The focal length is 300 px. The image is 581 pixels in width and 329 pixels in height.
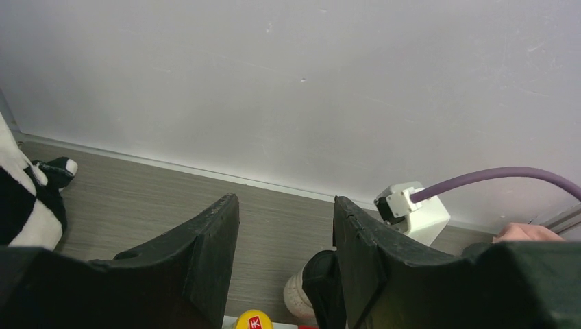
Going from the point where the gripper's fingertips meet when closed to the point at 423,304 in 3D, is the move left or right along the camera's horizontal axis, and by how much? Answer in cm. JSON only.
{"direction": "right", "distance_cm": 2.7}

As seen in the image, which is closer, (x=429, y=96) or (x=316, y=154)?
(x=429, y=96)

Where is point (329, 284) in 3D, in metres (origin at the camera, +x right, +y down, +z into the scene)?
(0.043, 0.130, 0.327)

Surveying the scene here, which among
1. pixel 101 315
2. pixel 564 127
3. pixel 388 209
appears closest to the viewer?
pixel 101 315

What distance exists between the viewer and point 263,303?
0.44 meters

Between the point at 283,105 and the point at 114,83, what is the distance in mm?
256

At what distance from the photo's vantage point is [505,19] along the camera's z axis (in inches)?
14.76

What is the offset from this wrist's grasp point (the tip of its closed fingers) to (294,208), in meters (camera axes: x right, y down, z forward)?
(0.010, 0.064, 0.424)

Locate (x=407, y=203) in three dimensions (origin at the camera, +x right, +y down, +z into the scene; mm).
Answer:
(92, 30, 232)

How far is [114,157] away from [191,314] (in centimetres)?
54.0

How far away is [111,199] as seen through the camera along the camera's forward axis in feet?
1.55

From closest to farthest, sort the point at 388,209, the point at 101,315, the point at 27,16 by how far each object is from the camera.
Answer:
the point at 101,315 < the point at 388,209 < the point at 27,16

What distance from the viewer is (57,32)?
386 mm

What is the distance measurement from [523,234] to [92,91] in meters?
0.85

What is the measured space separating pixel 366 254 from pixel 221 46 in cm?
38.5

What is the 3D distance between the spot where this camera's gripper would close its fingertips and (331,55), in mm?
318

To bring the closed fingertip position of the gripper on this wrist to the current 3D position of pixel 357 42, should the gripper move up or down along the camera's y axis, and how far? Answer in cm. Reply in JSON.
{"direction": "up", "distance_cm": 18.5}

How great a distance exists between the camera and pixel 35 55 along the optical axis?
1.346ft

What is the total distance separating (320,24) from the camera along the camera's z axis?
0.38m

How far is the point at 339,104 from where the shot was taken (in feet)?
1.54

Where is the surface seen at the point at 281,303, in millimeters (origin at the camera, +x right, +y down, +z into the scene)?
(-13, 210, 451)

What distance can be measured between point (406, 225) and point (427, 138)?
0.34 metres

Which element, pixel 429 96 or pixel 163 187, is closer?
pixel 429 96

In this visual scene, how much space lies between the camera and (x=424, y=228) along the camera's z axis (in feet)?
0.76

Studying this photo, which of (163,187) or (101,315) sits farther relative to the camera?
(163,187)

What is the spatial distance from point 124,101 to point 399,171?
1.655 feet

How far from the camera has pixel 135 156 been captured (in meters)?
0.55
